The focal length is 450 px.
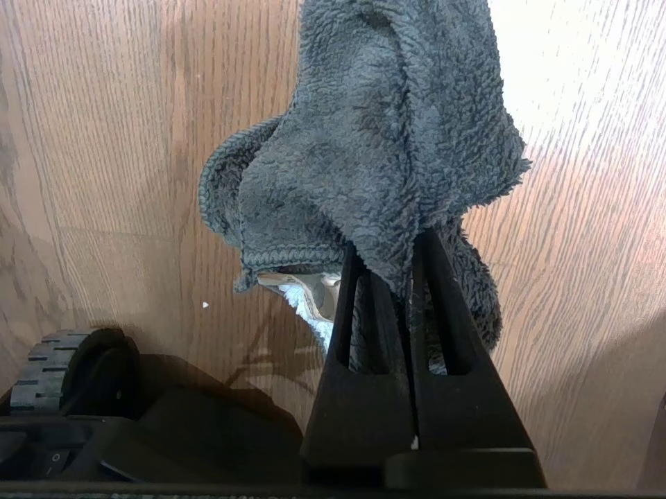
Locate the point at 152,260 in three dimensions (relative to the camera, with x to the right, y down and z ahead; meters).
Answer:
(-0.202, 0.013, 0.515)

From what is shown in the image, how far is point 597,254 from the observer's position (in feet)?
1.500

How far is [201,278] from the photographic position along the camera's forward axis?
51.8 centimetres

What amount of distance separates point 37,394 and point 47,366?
28 mm

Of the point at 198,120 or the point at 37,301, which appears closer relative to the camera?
the point at 198,120

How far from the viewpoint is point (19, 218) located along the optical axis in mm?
509

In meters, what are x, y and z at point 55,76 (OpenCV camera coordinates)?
(-0.265, -0.166, 0.443)

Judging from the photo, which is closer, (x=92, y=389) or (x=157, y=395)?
(x=92, y=389)

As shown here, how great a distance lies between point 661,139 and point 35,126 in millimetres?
612

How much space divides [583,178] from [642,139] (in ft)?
0.202

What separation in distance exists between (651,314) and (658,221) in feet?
0.368

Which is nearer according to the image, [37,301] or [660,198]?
[660,198]

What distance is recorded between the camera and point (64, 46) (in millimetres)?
431

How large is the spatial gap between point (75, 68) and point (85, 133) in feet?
0.198

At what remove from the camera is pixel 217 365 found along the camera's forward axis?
22.29 inches

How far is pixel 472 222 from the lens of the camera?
45.5cm

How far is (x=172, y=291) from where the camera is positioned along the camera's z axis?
0.529 metres

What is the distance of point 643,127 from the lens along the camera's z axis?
40.4 cm

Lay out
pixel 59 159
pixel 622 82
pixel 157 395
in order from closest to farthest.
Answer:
1. pixel 622 82
2. pixel 59 159
3. pixel 157 395

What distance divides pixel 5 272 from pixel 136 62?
30.3 centimetres

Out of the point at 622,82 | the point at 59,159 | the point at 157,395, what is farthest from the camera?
the point at 157,395

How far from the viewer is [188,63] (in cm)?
42.5

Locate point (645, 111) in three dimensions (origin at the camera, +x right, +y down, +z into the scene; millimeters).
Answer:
(288, -128, 398)
